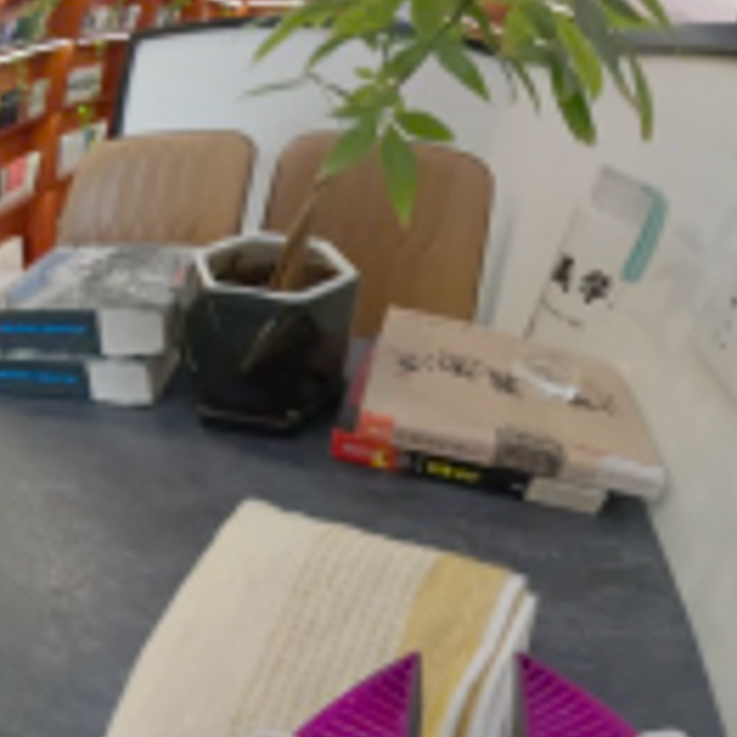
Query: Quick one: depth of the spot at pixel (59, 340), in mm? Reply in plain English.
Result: The spot at pixel (59, 340) is at a depth of 349 millimeters.
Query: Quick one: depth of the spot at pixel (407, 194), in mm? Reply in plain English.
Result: The spot at pixel (407, 194) is at a depth of 237 millimeters.
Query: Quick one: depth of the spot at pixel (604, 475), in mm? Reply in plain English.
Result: The spot at pixel (604, 475) is at a depth of 325 millimeters.
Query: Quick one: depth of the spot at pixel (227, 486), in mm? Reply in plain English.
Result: The spot at pixel (227, 486) is at a depth of 323 millimeters.
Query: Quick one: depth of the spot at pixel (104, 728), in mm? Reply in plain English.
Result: The spot at pixel (104, 728) is at a depth of 172 millimeters.
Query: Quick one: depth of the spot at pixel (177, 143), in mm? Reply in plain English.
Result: The spot at pixel (177, 143) is at a depth of 777 millimeters.
